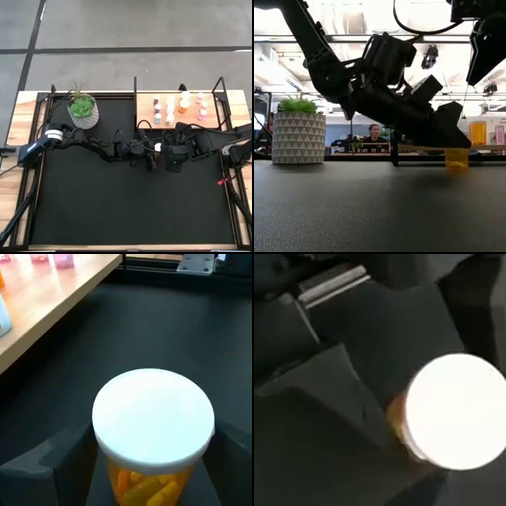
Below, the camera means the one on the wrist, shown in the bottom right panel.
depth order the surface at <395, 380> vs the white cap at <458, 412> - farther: The surface at <395, 380>.
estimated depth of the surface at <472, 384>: 19 cm.
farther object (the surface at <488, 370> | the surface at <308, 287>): The surface at <488, 370>.
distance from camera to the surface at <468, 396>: 19 cm.
